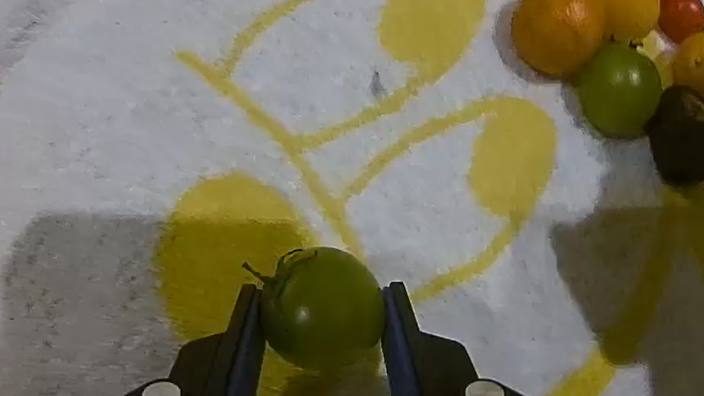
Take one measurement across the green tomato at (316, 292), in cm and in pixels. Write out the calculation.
Real size ≈ 3.1 cm
Opposite edges: (304, 247), (337, 371)
Apparent size = √((337 - 304)² + (371 - 247)²) = 128 px
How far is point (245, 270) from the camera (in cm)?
14.6
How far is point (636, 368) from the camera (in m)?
0.149
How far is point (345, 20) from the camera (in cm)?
17.7
